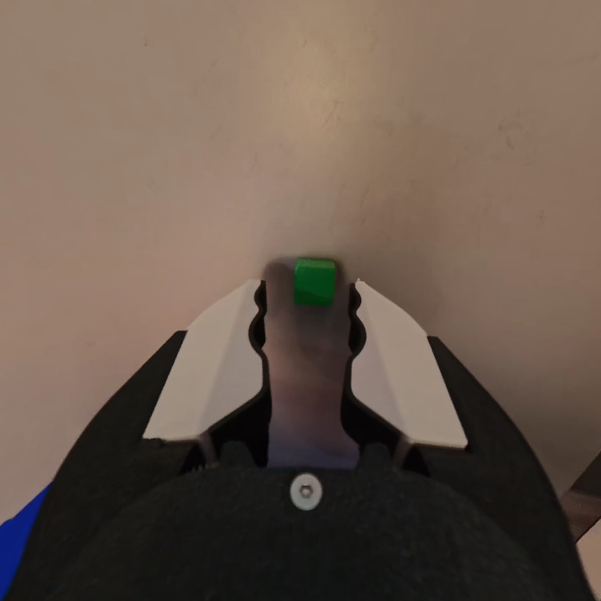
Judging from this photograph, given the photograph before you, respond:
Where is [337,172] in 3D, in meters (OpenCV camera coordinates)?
(0.019, -0.063, 0.135)

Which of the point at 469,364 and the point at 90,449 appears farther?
the point at 469,364

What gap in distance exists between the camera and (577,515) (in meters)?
1.297

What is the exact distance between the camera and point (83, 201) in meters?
0.144

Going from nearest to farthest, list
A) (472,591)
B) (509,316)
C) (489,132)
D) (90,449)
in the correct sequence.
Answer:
(472,591) → (90,449) → (489,132) → (509,316)

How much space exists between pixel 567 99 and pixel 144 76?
190mm

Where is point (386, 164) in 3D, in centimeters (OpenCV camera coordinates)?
(4.2, -6.7, 13.3)

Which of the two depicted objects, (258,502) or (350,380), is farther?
(350,380)

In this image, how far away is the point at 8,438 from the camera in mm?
200

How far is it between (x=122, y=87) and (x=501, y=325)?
231 mm

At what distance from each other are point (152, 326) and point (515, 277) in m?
0.212

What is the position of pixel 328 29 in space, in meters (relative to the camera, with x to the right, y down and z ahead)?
(0.012, -0.115, 0.117)

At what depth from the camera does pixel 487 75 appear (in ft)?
0.391

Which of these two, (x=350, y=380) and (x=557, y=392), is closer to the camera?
(x=350, y=380)

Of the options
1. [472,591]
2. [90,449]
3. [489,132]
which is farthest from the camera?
[489,132]

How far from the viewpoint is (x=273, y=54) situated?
4.73 inches

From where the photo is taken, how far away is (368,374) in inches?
3.03

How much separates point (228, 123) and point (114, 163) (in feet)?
0.196

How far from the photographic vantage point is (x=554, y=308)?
0.506ft

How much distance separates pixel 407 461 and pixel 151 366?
73 millimetres

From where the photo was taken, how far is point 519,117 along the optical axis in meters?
0.124

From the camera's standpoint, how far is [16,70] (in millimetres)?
126

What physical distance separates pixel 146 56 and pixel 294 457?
24.4 cm
